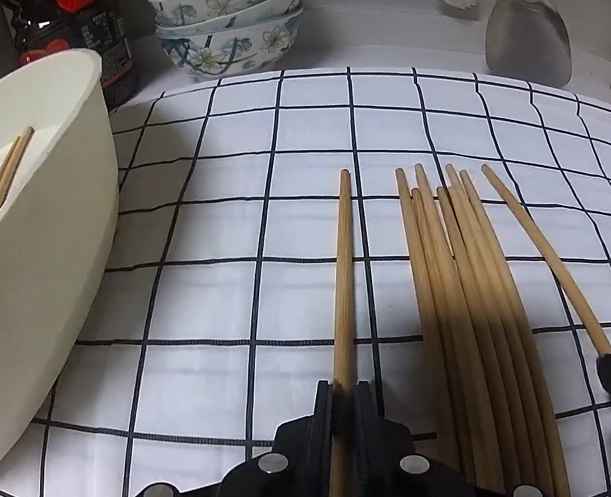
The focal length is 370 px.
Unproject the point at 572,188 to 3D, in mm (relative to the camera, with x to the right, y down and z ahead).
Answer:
(168, -45, 189)

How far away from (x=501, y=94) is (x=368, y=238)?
6.73 inches

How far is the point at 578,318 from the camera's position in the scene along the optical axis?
0.439ft

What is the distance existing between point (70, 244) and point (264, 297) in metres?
0.082

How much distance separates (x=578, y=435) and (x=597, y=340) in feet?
0.154

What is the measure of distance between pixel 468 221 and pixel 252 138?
0.436 feet

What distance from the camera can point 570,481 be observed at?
9.1 cm

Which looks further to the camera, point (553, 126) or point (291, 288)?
point (553, 126)

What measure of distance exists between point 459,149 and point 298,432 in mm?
189

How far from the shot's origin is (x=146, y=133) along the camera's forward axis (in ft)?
0.748

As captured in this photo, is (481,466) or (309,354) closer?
(481,466)

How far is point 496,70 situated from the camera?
26.3 cm

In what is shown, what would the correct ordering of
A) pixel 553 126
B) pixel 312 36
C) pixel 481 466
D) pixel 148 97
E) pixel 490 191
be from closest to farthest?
1. pixel 481 466
2. pixel 490 191
3. pixel 553 126
4. pixel 148 97
5. pixel 312 36

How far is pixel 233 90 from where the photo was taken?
0.241 m

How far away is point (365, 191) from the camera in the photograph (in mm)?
186

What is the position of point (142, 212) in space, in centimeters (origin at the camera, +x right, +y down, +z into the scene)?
(-8.8, -2.1, 18.6)

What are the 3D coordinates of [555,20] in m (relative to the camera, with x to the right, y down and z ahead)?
(0.210, -0.217, 0.225)

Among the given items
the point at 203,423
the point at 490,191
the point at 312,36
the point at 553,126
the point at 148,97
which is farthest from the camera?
the point at 312,36

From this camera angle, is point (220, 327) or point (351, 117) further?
point (351, 117)

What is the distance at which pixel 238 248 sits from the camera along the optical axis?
16.6cm

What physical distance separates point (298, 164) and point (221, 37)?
0.116 meters

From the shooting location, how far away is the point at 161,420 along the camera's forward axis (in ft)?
0.388

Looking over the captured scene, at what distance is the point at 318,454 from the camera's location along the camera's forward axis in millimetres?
76
